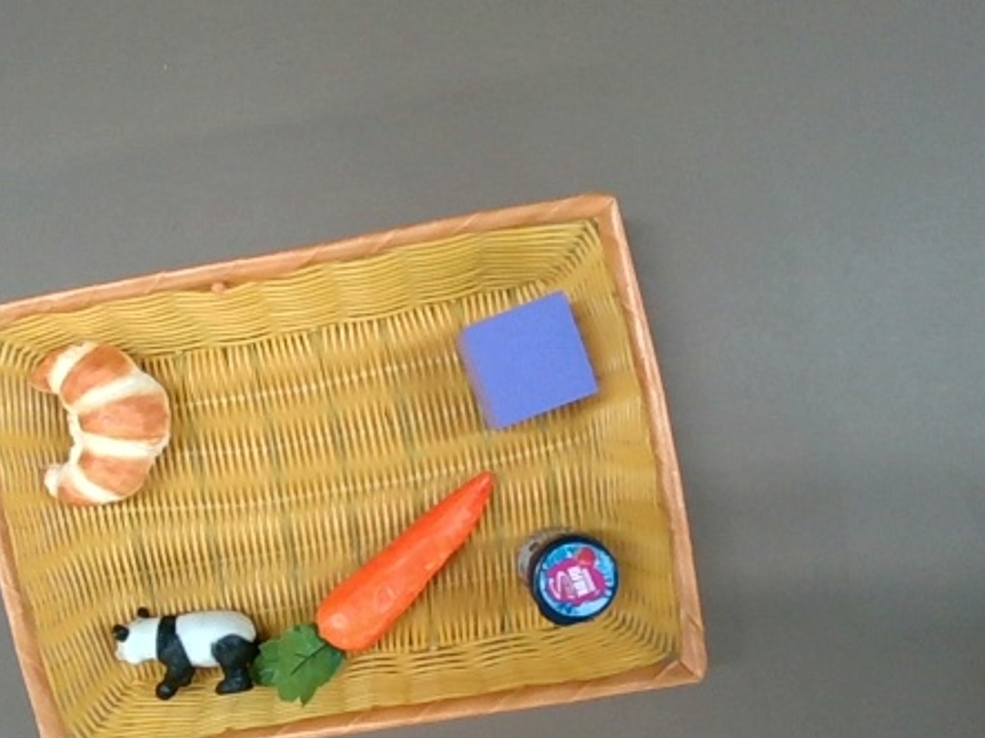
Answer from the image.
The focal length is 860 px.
Query: Any idea which is longer in real life, the blue-purple block at pixel (x=523, y=354) or the basket at pixel (x=312, y=372)?
Result: the basket
Query: one word, left or right: which side of the blue-purple block at pixel (x=523, y=354) is the basket at pixel (x=312, y=372) on in the picture?
Result: left
